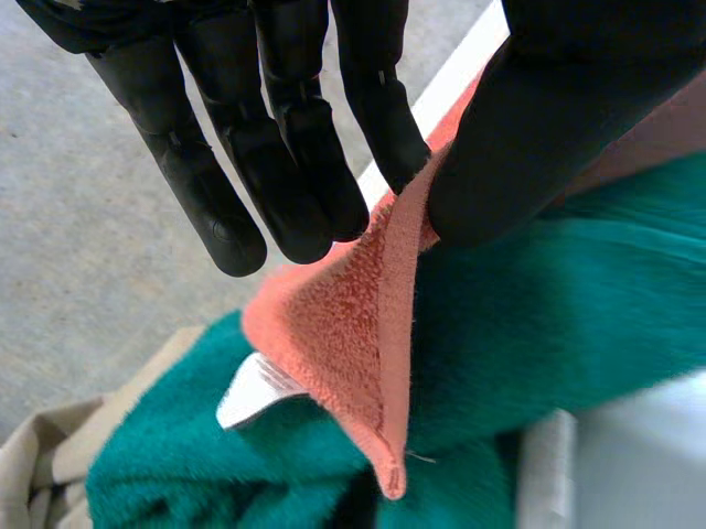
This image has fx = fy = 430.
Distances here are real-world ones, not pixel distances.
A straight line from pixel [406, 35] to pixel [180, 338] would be 62.2 cm long.
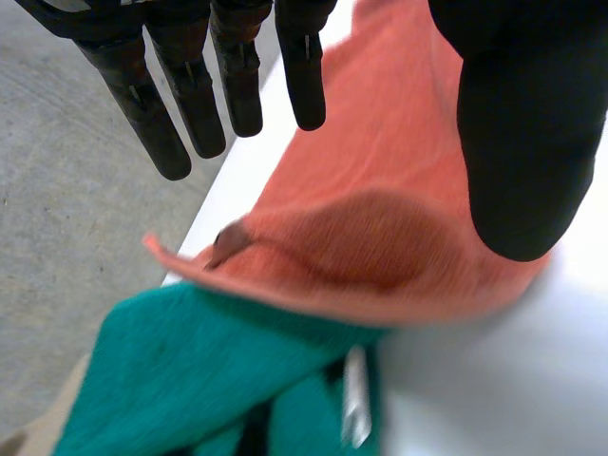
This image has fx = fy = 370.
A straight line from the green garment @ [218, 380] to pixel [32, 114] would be 55.2 cm long.
